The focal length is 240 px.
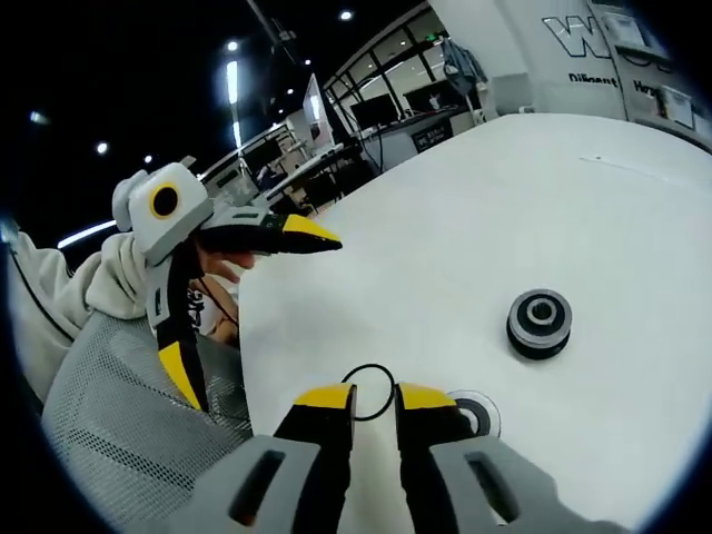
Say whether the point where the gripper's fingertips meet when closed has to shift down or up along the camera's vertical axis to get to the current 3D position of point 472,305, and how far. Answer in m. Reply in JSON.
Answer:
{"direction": "up", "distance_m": 0.038}

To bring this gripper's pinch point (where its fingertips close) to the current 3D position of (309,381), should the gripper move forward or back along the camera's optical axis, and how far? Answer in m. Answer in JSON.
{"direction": "forward", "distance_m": 0.047}

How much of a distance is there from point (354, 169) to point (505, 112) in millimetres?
1782

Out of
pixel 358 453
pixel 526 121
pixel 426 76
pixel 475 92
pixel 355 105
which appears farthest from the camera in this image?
pixel 426 76

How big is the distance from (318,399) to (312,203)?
12.582 feet

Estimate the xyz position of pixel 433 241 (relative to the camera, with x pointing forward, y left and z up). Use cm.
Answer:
(24.5, -7.0, 3.3)

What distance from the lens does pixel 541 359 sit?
0.103 m

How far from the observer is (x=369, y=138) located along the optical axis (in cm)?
215.0

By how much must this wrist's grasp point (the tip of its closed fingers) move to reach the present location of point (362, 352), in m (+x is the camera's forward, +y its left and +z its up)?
(0.049, 0.009, 0.001)

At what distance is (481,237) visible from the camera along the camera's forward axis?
21.3cm

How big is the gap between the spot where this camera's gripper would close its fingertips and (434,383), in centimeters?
3.7

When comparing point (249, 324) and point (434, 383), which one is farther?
point (249, 324)

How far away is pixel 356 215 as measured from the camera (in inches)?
16.13

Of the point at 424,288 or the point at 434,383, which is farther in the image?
the point at 424,288

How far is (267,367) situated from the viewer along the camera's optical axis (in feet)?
0.675

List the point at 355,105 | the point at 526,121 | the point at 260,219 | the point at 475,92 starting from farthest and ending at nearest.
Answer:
the point at 355,105, the point at 475,92, the point at 526,121, the point at 260,219

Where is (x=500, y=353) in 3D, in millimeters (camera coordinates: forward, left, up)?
(122, -81, -49)

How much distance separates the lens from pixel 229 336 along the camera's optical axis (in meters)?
0.582

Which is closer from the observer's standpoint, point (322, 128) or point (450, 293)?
point (450, 293)

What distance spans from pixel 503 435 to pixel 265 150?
12.733ft

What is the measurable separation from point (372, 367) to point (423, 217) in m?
0.208

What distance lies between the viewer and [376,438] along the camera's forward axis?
0.377 feet

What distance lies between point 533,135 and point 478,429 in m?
0.637

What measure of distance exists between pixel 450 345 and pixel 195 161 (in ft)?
19.013

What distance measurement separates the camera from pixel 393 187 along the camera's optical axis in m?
0.448

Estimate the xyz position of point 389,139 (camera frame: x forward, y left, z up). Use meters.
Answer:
(1.931, -0.201, 1.241)

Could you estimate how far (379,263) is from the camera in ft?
0.848
